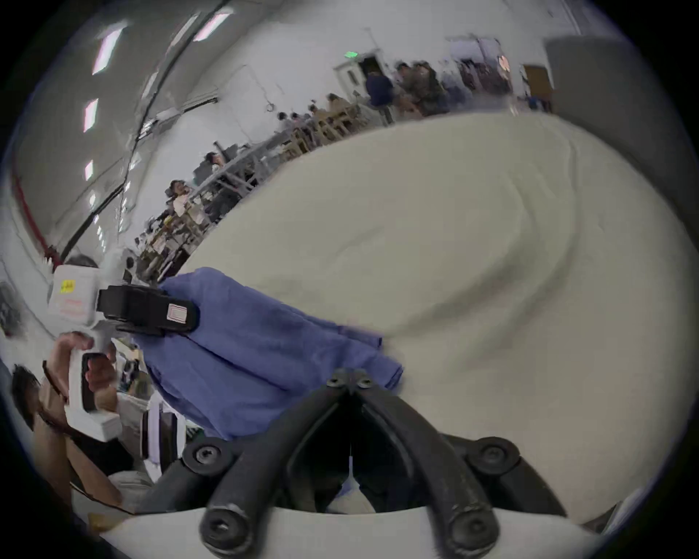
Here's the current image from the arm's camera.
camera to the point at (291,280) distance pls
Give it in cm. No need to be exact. 36 centimetres
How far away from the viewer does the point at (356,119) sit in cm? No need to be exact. 449 centimetres
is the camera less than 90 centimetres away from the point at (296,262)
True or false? true
